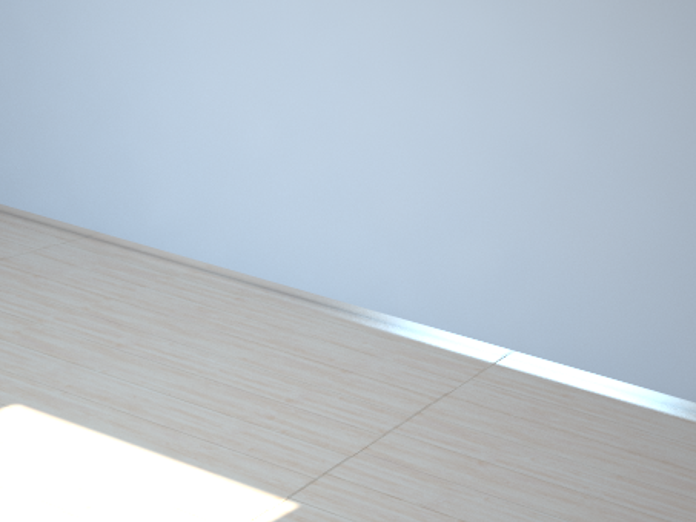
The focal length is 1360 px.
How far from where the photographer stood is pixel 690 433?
18.1ft

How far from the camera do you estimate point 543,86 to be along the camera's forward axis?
581cm

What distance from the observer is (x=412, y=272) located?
629 centimetres

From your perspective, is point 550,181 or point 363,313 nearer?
point 550,181

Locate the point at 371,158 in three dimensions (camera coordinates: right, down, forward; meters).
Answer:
(0.11, -0.47, 6.28)

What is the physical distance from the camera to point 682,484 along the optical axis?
16.4ft

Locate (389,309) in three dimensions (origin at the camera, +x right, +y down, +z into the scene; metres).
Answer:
(0.20, 0.23, 6.39)

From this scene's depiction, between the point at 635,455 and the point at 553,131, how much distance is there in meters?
1.46

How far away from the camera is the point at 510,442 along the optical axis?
520 cm

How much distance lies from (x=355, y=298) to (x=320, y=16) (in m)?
1.31

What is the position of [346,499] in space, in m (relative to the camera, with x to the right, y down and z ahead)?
(0.00, 0.81, 4.57)

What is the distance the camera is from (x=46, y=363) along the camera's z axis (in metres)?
5.43

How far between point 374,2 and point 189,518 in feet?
8.99

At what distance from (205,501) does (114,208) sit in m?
2.92

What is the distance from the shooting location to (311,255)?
257 inches

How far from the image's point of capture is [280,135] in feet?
21.3

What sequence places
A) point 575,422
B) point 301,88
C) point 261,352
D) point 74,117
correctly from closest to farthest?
point 575,422
point 261,352
point 301,88
point 74,117

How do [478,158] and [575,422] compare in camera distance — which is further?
[478,158]

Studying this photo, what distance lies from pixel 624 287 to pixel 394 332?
1.11m

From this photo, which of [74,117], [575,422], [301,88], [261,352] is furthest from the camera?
[74,117]

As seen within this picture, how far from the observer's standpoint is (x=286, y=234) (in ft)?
21.6

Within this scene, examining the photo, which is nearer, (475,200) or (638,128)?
(638,128)

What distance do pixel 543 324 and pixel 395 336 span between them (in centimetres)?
68
